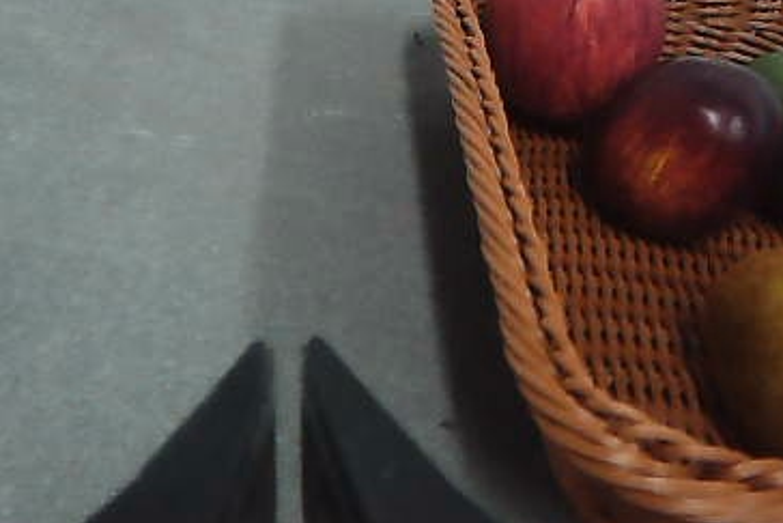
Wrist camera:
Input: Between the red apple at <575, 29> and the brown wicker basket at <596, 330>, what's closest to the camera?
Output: the brown wicker basket
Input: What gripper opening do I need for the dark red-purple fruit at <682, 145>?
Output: about 6.9 cm
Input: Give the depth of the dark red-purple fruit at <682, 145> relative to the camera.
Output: about 32.2 cm
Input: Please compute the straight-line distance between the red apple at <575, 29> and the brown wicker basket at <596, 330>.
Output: about 11.8 cm
